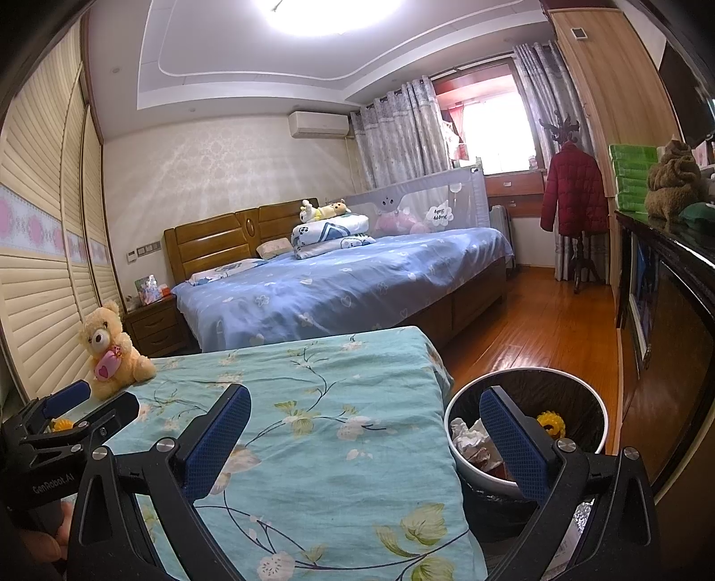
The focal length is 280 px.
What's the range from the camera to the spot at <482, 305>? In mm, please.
~1493 mm
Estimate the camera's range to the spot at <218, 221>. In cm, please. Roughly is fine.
~220 cm
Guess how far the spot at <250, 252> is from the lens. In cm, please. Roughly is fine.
~243 cm
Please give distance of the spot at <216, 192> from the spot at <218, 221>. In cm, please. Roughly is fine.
~29 cm
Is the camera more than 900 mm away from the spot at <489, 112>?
Yes
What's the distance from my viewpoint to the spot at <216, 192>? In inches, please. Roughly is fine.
~85 in
